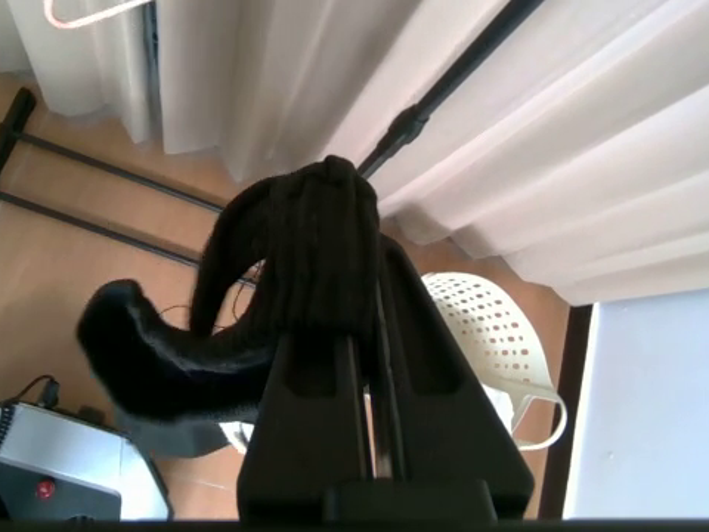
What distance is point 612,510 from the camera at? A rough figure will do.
119 centimeters.
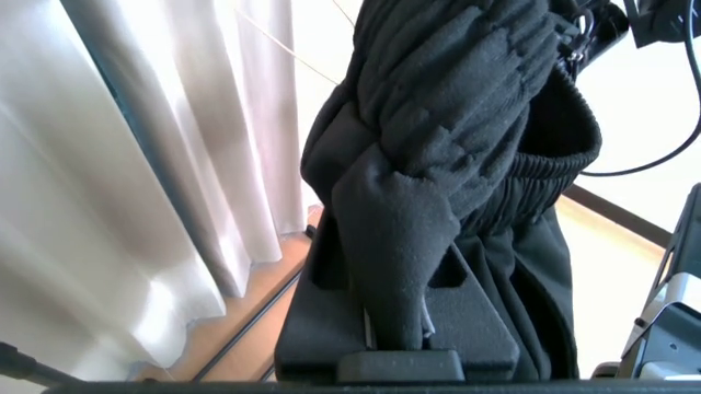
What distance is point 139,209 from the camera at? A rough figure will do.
77 centimeters.
